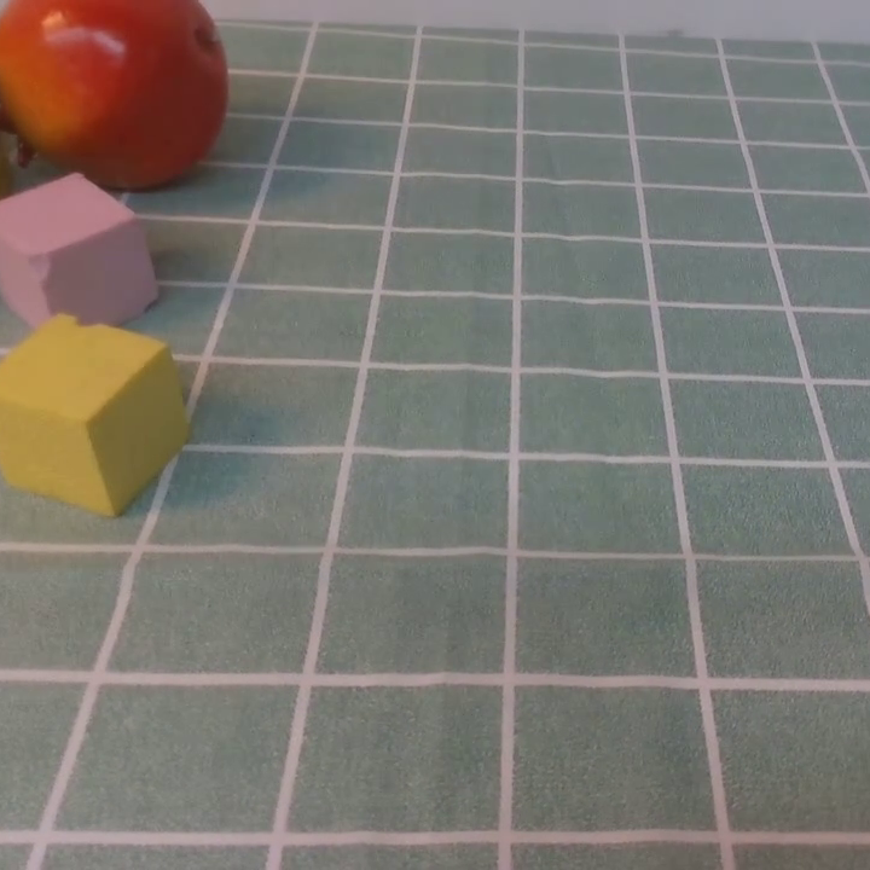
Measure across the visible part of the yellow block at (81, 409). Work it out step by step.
True span ~ 4.8 cm
Edge pixels: (53, 498), (108, 326)
Span in pixels = sqrt((108 - 53)**2 + (498 - 326)**2) = 181 px
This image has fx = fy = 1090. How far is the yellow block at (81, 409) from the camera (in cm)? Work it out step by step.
Depth = focal length * true span / span in pixels = 1090 * 4.8 / 181 = 28.9 cm
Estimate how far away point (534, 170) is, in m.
0.44
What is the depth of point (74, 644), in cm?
26.4
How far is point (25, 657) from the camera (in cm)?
26.0
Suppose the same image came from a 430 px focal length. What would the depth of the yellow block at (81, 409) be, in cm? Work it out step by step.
Depth = focal length * true span / span in pixels = 430 * 4.8 / 181 = 11.4 cm
